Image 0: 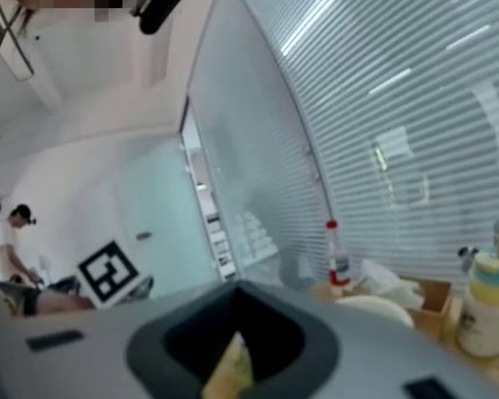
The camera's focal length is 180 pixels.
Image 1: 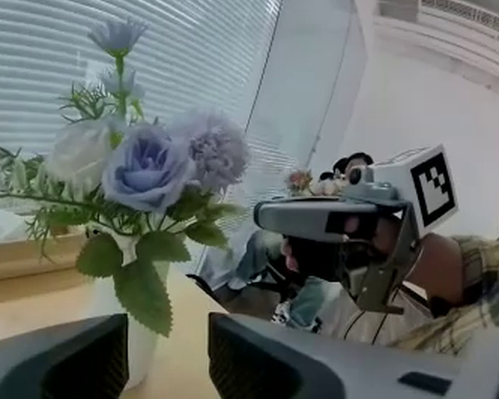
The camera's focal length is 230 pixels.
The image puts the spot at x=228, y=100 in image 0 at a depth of 1.0 meters.
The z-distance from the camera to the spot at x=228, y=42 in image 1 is 0.7 meters.
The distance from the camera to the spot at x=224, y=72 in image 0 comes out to 0.9 meters.
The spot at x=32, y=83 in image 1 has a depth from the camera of 0.3 meters.
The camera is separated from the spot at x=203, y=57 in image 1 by 0.6 meters.
